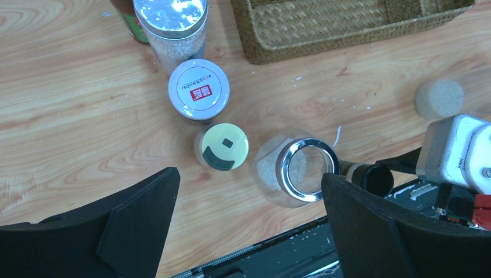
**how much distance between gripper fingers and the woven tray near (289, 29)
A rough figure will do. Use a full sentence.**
The distance separating the woven tray near (289, 29) from the fingertips is 29 centimeters.

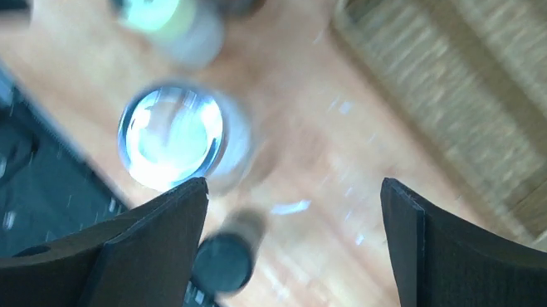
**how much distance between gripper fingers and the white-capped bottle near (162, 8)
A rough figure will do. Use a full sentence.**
The distance separating the white-capped bottle near (162, 8) from the fingertips is 16 centimeters.

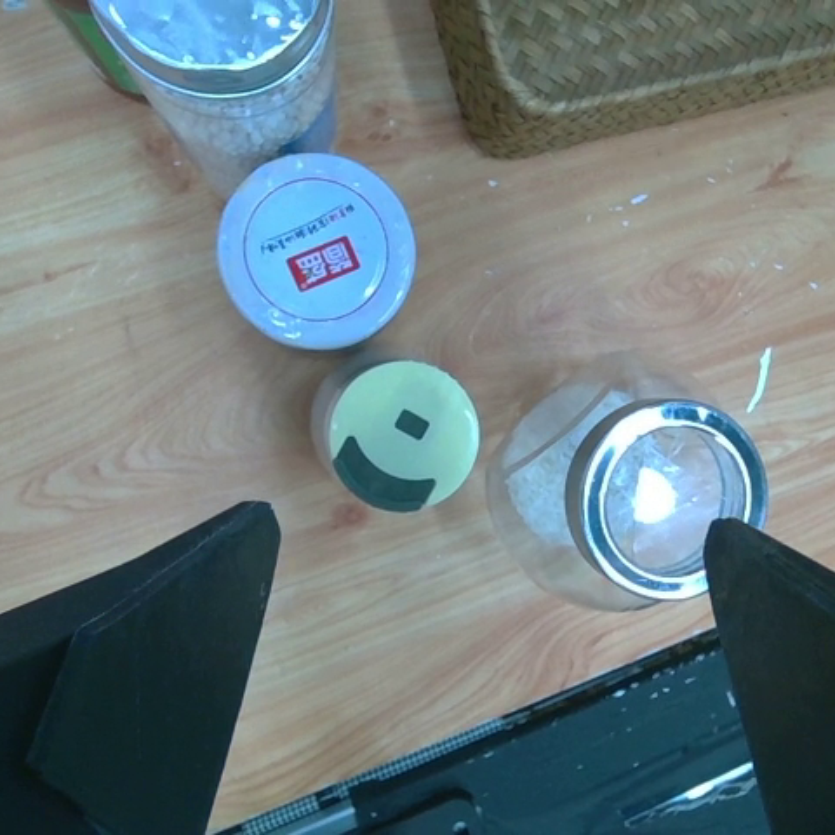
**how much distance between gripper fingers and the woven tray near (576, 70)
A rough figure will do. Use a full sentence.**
The distance separating the woven tray near (576, 70) from the fingertips is 27 centimeters.

